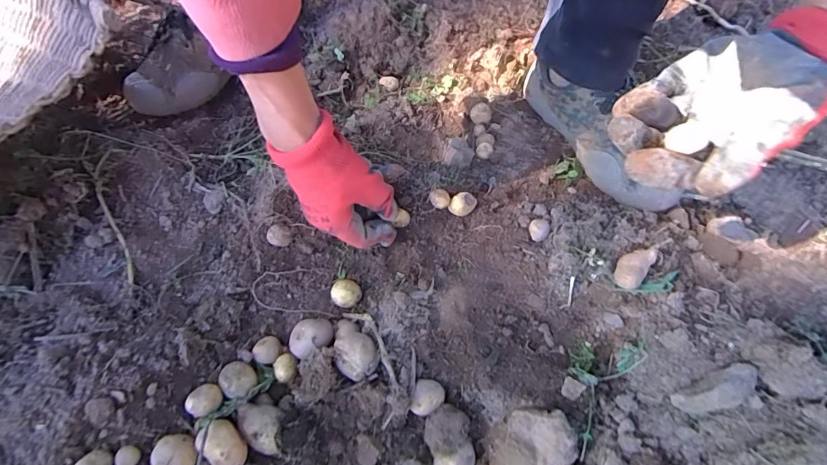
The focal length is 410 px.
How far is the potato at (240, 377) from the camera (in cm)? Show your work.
Edge pixels: (217, 379), (257, 379)
True size ≈ 3.4 cm
Size in the image = 257 - 217 = 40 px
Depth = focal length · true size / size in the image = 410 · 3.4 / 40 = 34.9 cm
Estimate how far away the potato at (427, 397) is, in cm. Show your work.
Edge pixels: (425, 379), (425, 416)
True size ≈ 3.2 cm
Size in the image = 416 - 379 = 37 px
Depth = focal length · true size / size in the image = 410 · 3.2 / 37 = 35.5 cm
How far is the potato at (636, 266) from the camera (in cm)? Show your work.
Edge pixels: (651, 247), (625, 289)
True size ≈ 4.4 cm
Size in the image = √((651 - 625)² + (289 - 247)²) = 49 px
Depth = focal length · true size / size in the image = 410 · 4.4 / 49 = 36.8 cm
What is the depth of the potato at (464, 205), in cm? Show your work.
Edge pixels: (447, 206), (476, 206)
True size ≈ 2.9 cm
Size in the image = 476 - 447 = 29 px
Depth = focal length · true size / size in the image = 410 · 2.9 / 29 = 41.0 cm
